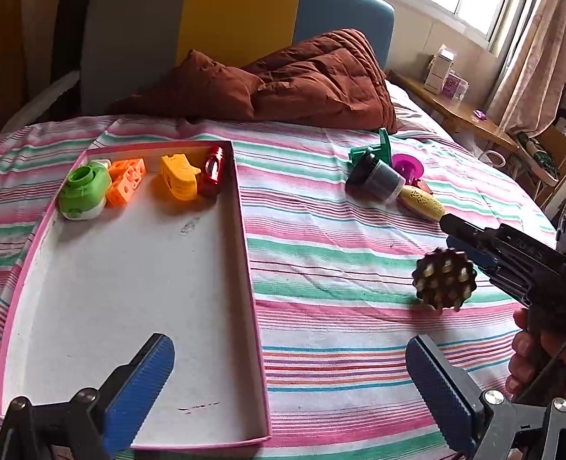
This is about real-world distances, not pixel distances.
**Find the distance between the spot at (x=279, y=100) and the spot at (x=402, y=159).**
~21.3 centimeters

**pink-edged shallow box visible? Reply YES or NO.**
YES

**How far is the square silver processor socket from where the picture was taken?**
Square silver processor socket not found

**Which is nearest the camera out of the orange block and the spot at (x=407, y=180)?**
The orange block

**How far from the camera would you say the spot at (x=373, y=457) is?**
~13.6 centimeters

